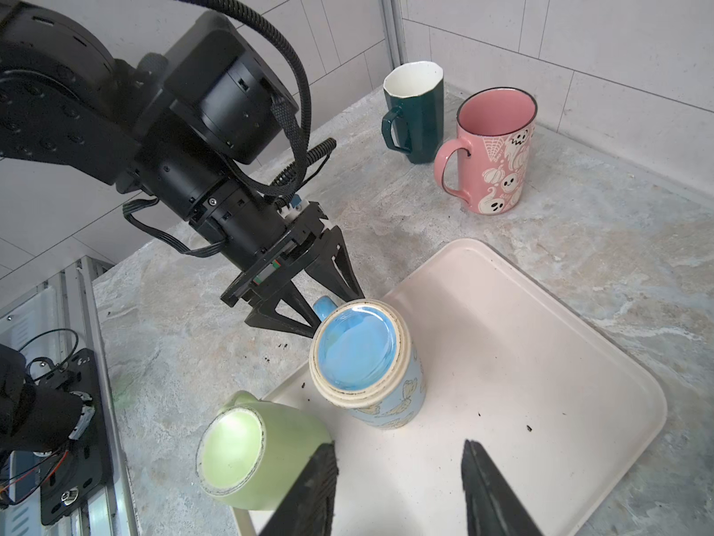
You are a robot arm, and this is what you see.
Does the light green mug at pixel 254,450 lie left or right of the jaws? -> Pretty sure it's left.
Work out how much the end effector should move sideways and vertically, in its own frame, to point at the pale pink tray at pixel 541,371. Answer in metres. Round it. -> In the tool frame, pointing the fingers straight at the pale pink tray at pixel 541,371 calls for a shift of 0.15 m to the right and 0.12 m down.
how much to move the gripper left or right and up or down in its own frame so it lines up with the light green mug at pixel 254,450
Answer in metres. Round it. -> Go 0.10 m to the left and 0.11 m down.
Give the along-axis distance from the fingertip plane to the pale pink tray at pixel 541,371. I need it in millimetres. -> 175 mm ahead.
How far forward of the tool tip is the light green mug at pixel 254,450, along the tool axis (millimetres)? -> About 88 mm, forward only.
